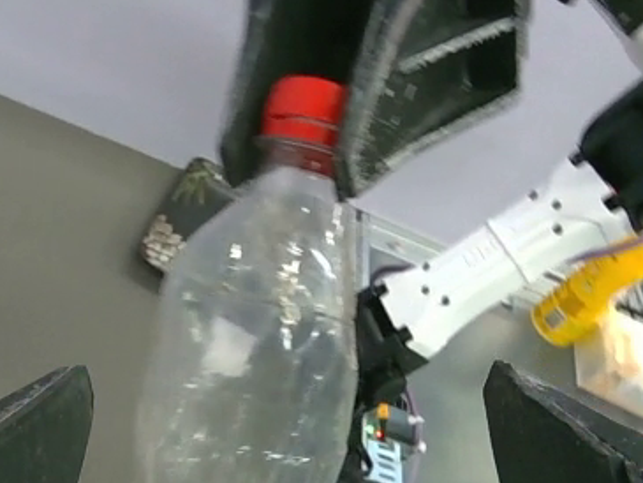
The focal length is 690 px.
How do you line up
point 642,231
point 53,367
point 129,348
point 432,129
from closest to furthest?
1. point 432,129
2. point 642,231
3. point 53,367
4. point 129,348

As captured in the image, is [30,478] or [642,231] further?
[642,231]

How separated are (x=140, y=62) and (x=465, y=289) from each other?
0.445 m

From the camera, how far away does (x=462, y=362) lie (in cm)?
82.4

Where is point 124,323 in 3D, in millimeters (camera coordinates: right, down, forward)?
(-186, 77, 636)

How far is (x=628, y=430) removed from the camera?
10.5cm

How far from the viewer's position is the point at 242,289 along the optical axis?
0.551ft

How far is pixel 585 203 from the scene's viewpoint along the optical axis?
524mm

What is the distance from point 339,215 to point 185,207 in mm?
600

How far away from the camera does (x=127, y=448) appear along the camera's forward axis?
55.6 cm

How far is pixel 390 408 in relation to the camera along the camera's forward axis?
71.7 centimetres

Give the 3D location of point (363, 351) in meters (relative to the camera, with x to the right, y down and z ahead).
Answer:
(0.035, 0.093, 0.575)

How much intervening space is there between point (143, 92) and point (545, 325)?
23.18 inches

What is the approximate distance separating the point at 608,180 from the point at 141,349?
418mm

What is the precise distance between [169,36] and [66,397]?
674 mm

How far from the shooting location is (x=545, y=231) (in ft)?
1.760

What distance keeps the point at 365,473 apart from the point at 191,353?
1.707ft

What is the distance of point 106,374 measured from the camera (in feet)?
1.939

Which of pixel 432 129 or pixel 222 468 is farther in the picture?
pixel 432 129

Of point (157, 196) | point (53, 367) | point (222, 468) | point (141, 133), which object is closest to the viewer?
point (222, 468)

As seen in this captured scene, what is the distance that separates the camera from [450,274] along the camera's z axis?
22.28 inches

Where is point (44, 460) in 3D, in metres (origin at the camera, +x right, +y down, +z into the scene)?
(-0.050, 0.039, 0.118)

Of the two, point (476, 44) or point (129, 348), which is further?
point (129, 348)
